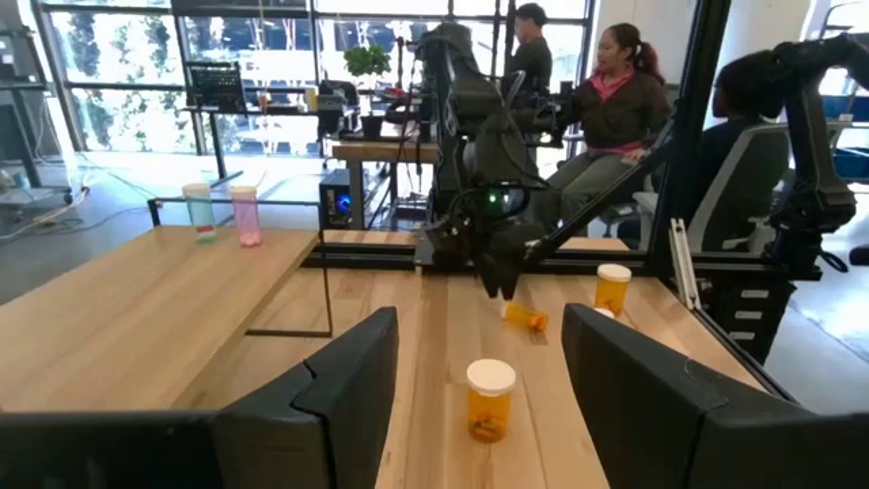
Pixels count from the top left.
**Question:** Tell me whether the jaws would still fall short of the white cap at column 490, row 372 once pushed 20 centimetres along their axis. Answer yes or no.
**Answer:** Yes.

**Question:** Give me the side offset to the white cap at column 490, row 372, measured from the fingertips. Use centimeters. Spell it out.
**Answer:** Four centimetres right.

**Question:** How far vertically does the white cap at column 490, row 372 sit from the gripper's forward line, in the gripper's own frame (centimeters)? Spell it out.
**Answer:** Twenty centimetres down.

